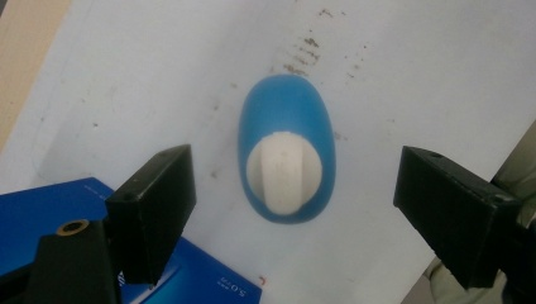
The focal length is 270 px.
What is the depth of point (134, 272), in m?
0.074
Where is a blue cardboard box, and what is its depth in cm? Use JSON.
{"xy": [197, 280], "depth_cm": 27.4}
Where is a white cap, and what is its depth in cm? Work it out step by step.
Location: (283, 170)
Edge pixels: (257, 144), (310, 197)
Size in the image = √((310 - 257)² + (197 - 144)²) = 75 px
Physical size ≈ 3.1 cm
Depth = focal length · physical size / size in the image = 270 · 3.1 / 75 = 11.2 cm
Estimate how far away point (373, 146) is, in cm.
29.3
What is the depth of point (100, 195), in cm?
30.2
